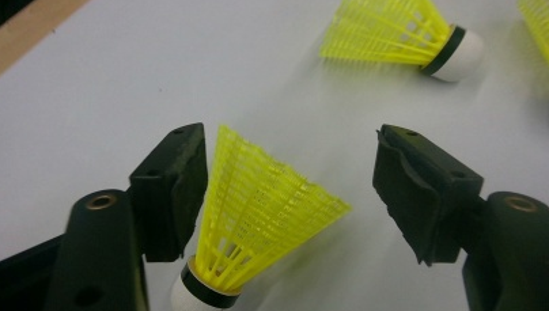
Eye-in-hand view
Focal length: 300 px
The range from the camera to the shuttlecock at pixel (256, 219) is 11.1 centimetres.
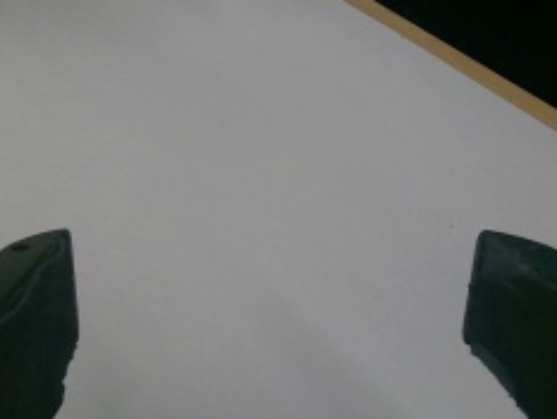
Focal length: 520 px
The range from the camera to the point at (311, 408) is 16.6 centimetres.
